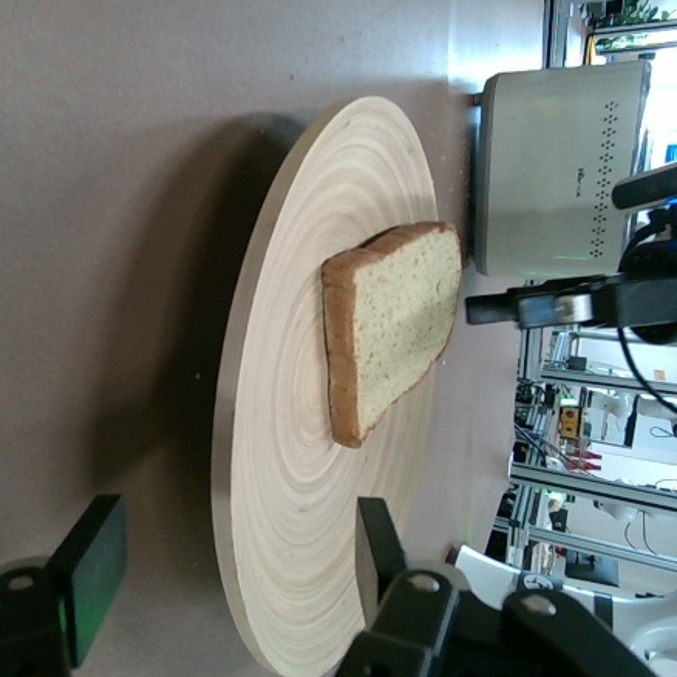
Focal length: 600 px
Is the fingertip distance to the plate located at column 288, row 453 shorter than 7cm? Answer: no
